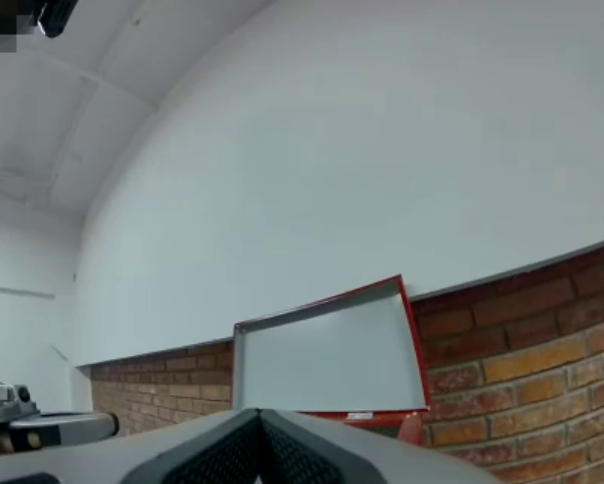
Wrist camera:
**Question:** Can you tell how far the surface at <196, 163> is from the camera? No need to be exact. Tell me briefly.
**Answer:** I'd estimate 84 cm.

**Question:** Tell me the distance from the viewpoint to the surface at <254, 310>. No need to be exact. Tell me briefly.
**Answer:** Maybe 50 cm.

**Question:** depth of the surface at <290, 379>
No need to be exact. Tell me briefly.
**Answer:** Somewhere near 38 cm.

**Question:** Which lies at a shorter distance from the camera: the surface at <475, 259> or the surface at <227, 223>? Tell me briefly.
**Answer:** The surface at <475, 259> is the nearer one.

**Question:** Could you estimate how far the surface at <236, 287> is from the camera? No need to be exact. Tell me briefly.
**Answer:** Estimated at 55 cm.

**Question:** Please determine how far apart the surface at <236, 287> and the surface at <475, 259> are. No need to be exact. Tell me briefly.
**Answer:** roughly 50 cm

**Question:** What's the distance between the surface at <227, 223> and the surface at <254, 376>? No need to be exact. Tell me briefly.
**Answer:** Close to 42 cm.

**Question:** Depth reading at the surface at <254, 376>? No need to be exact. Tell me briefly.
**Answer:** It's 42 cm away.

